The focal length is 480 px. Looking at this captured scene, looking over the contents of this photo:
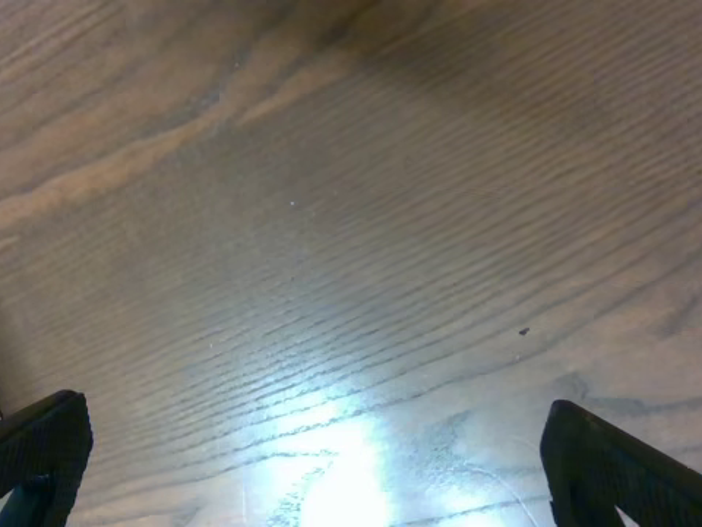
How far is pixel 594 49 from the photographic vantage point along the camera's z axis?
0.731 feet

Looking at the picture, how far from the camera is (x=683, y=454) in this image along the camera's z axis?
250mm

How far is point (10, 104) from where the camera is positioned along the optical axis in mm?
234

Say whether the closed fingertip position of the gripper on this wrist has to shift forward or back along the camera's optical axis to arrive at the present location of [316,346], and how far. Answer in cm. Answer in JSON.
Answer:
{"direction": "forward", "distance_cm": 15.4}

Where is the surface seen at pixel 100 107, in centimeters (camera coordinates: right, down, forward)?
(-13.0, -8.1, 23.3)

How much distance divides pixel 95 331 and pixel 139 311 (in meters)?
0.029

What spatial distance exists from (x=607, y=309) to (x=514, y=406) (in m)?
0.066

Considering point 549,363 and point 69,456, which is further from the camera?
point 549,363

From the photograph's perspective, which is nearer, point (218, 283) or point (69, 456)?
point (69, 456)

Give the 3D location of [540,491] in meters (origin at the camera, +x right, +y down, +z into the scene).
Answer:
(0.098, 0.119, 0.256)

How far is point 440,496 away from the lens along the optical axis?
259 millimetres

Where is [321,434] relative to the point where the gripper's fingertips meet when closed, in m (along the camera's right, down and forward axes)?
(-0.008, 0.058, 0.161)

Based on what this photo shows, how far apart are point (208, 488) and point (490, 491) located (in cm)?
15.5

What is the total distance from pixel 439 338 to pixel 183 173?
0.511 feet

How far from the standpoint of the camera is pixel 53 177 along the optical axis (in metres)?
0.240

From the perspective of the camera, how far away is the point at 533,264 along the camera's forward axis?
23.9cm

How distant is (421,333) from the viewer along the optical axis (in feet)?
0.806

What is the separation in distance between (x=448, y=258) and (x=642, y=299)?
0.308ft

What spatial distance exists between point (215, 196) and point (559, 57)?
6.90 inches

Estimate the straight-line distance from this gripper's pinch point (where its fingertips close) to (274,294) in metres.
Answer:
0.155

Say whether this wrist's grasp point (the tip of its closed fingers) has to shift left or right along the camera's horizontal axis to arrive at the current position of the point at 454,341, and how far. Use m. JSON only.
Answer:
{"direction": "right", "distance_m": 0.060}

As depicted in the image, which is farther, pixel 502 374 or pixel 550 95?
pixel 502 374

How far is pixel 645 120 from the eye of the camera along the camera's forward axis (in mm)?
227

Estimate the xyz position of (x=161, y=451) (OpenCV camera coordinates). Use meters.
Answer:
(-0.108, 0.107, 0.261)

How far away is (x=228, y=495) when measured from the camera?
0.264 m
